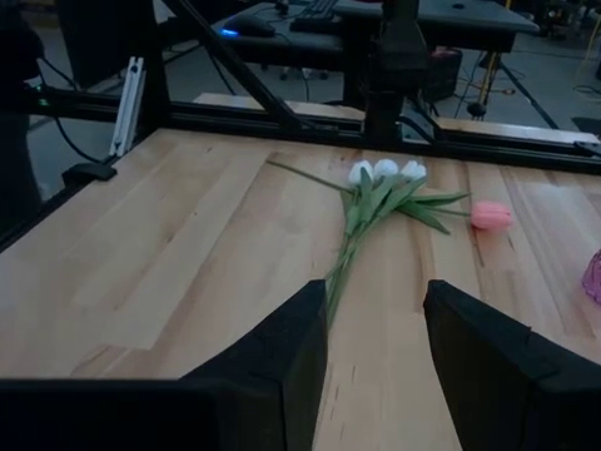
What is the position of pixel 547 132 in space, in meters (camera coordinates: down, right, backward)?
(-0.165, 0.437, -0.676)

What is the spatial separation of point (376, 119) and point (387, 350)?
0.384 metres

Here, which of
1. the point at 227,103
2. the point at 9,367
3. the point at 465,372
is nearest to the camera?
the point at 465,372

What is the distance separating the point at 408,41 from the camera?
53.1 centimetres

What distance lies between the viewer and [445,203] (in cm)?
49.6

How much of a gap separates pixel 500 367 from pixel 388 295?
0.319 metres

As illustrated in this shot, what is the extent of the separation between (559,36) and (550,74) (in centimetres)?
149.8

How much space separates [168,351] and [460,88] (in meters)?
3.531

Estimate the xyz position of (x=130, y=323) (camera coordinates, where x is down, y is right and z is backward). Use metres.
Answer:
(0.081, -0.138, -0.349)

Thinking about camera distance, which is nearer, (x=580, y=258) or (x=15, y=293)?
(x=15, y=293)

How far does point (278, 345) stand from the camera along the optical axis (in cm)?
7.0

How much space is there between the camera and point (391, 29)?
1.725ft

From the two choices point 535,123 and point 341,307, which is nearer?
point 341,307

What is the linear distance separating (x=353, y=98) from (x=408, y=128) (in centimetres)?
35.9

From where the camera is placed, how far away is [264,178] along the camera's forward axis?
54.9 centimetres

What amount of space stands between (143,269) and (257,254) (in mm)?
108

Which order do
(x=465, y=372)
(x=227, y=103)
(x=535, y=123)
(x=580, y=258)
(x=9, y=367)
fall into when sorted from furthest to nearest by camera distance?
(x=535, y=123)
(x=227, y=103)
(x=580, y=258)
(x=9, y=367)
(x=465, y=372)

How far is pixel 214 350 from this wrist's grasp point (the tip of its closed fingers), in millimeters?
249

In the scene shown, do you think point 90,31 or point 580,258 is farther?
point 90,31

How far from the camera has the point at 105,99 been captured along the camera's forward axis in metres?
0.711

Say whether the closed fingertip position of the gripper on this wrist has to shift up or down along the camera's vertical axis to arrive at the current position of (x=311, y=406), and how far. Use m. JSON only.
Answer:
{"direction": "down", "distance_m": 0.018}

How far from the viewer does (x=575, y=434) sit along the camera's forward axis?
0.045 m

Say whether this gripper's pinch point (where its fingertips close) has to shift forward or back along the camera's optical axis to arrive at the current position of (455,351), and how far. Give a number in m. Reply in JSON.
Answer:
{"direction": "back", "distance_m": 0.026}

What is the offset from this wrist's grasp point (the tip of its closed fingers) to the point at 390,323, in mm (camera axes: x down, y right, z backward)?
(66, 56, -240)

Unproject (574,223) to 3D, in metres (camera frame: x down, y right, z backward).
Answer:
(-0.002, 0.338, -0.470)

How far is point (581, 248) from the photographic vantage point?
0.431m

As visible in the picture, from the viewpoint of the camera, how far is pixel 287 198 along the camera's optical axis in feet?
1.669
